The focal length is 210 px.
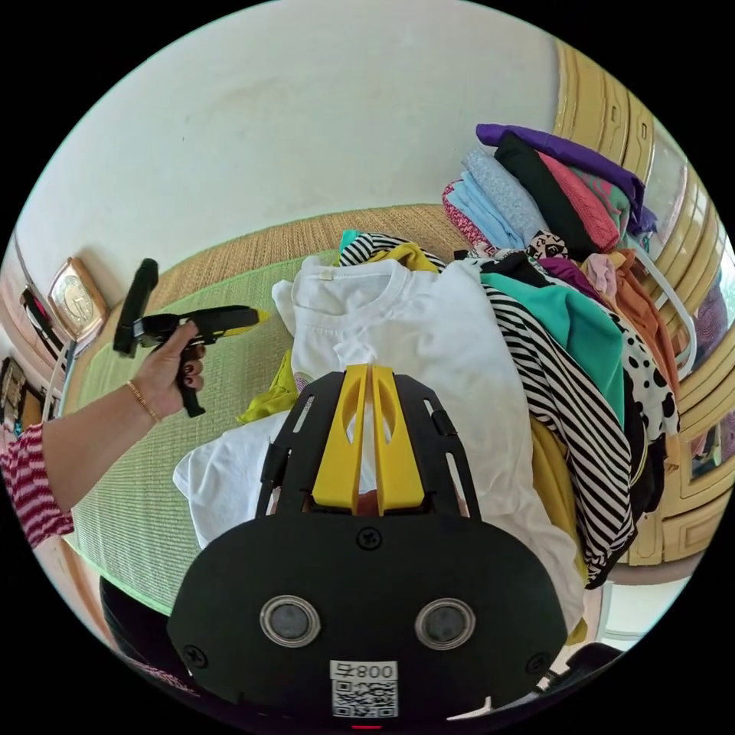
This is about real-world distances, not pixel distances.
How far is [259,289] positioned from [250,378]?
25.3 cm

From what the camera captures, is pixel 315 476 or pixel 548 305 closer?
pixel 315 476

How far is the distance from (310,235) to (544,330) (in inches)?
26.76

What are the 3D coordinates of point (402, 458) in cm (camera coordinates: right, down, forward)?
(1.1, 3.0, 7.0)

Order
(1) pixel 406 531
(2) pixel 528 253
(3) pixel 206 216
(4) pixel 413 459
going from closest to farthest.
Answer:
(1) pixel 406 531, (4) pixel 413 459, (2) pixel 528 253, (3) pixel 206 216

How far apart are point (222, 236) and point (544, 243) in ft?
3.311

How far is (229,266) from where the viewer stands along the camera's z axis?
53.2cm

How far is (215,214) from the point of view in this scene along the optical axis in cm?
51.3

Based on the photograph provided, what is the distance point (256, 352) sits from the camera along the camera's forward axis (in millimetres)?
378

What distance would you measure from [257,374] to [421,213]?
31.28 inches

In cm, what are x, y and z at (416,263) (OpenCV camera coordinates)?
(8.5, -19.6, 35.7)

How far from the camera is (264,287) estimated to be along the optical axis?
0.470 metres

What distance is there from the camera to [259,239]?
23.57 inches

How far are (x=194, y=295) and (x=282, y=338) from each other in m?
0.394

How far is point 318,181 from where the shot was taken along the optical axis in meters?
0.558

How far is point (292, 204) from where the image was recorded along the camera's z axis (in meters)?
0.596

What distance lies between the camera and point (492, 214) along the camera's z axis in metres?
0.455

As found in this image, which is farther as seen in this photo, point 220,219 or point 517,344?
point 220,219

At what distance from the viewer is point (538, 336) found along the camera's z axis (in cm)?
17.5

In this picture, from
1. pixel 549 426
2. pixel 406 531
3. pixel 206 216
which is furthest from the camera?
pixel 206 216

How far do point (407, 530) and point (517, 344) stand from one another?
227 mm

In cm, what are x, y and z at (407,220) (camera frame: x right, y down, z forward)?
(13.2, -53.3, 64.2)

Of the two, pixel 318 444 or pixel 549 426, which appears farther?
pixel 549 426
